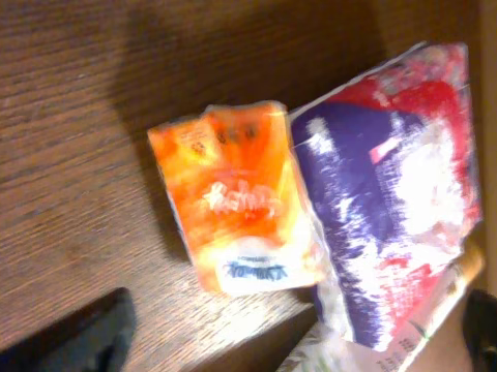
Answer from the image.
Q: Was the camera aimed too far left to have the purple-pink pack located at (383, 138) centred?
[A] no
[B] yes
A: [B]
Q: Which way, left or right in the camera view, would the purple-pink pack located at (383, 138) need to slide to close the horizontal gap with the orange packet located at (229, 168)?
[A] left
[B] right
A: [A]
